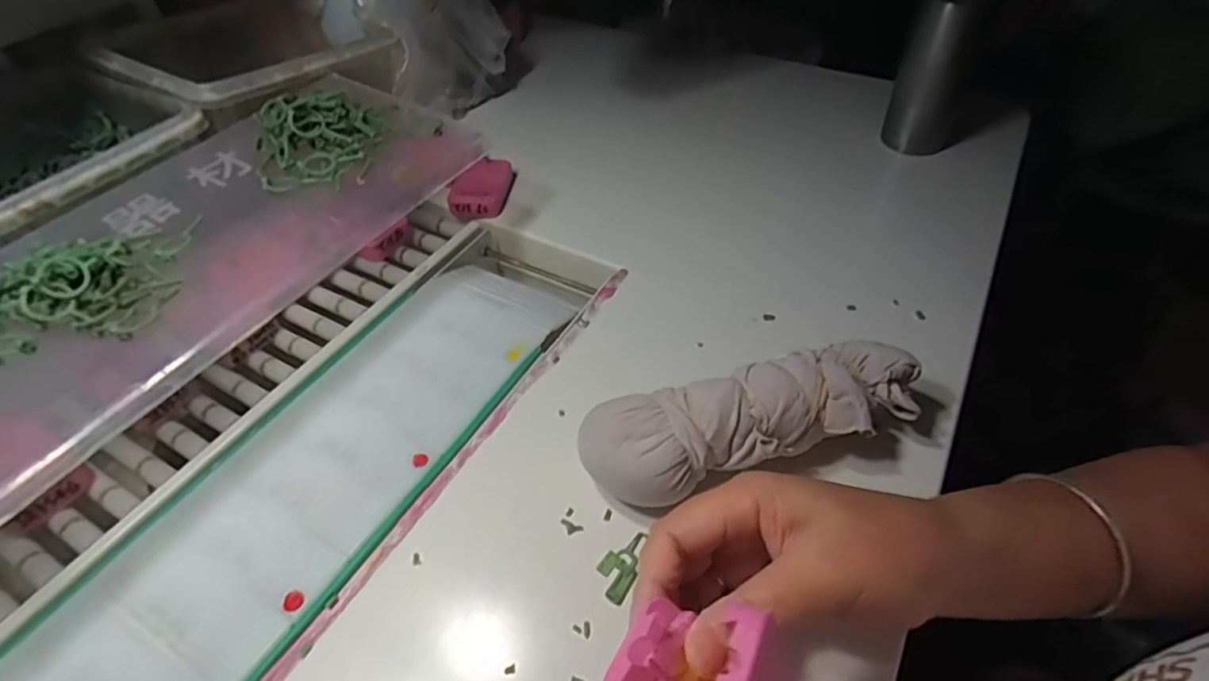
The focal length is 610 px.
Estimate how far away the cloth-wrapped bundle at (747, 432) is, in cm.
35.8
